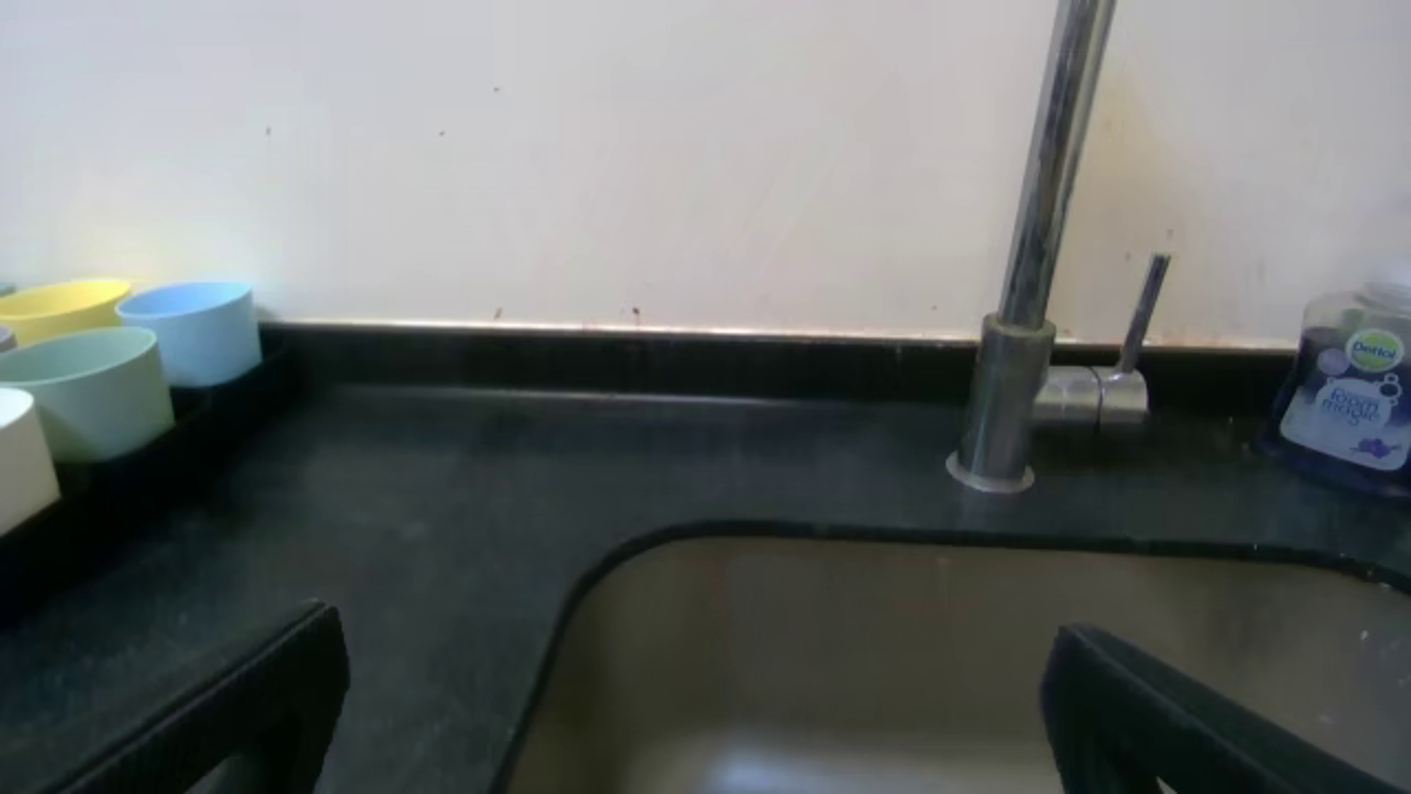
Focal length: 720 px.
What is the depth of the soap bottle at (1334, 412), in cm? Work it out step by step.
Actual size: about 10.7 cm
Edge pixels: (1334, 294), (1334, 479)
Size in pixels = 479 - 294 = 185 px
Depth = focal length * actual size / size in pixels = 720 * 10.7 / 185 = 41.6 cm
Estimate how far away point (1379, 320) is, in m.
0.375
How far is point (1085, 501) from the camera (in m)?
0.391
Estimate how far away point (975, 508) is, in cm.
38.5
